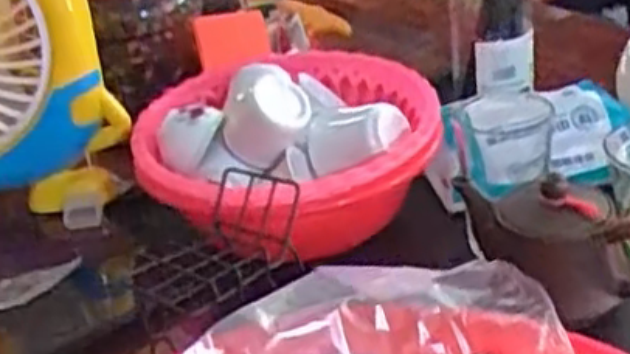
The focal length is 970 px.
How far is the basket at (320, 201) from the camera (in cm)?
73.9
